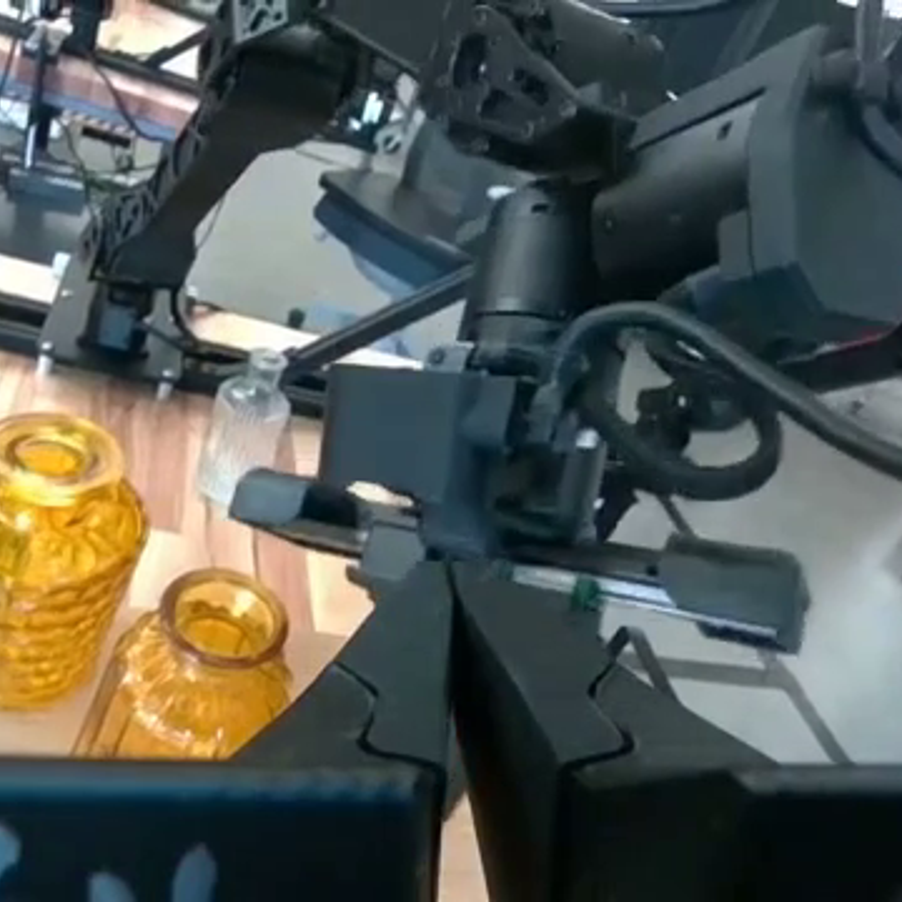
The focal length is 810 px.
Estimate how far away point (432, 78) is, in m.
0.284
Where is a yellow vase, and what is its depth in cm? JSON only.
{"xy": [33, 512], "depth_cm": 26.9}
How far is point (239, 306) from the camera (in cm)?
289.5
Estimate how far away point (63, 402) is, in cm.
70.4
